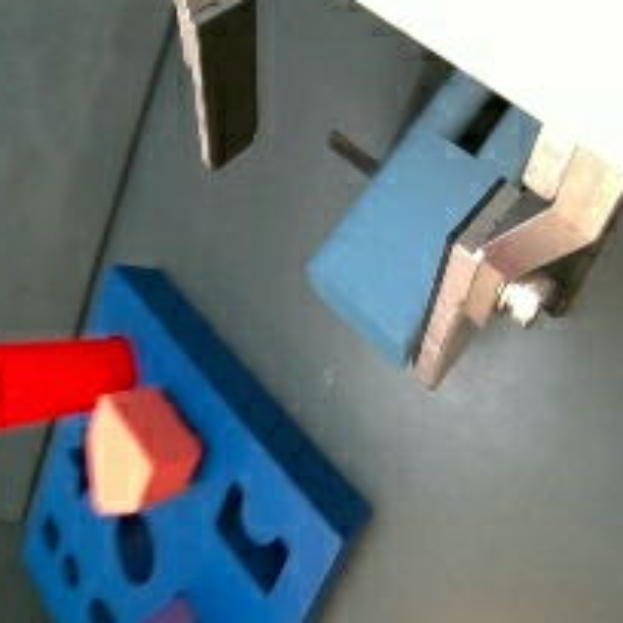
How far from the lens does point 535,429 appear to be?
264mm

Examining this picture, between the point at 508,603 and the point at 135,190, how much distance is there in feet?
1.186

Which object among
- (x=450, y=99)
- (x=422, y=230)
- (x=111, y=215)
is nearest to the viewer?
(x=422, y=230)

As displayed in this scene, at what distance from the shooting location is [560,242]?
0.099 meters

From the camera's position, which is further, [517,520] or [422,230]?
[517,520]

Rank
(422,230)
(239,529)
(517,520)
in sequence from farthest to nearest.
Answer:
(239,529) > (517,520) > (422,230)

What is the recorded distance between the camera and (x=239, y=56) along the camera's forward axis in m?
0.161

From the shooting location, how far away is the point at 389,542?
30.2 centimetres

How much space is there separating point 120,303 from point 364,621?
9.46 inches

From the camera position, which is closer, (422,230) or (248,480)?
(422,230)

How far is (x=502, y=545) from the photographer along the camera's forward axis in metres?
0.271

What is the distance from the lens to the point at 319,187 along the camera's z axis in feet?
1.072

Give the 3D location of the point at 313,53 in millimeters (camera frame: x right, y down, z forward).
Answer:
(1, -132, 330)

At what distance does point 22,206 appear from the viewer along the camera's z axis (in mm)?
396

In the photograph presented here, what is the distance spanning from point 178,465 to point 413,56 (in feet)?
0.773

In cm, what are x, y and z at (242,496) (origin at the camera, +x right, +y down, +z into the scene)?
(-4.8, 9.7, 33.1)

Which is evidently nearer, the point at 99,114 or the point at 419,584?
the point at 419,584

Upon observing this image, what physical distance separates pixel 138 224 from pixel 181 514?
19.4cm

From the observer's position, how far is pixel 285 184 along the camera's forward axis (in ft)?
1.114

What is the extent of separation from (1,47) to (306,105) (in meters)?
0.240

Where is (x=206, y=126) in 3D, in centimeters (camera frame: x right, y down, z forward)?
(-3.6, -4.7, 16.2)

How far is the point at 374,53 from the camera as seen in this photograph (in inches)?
12.16
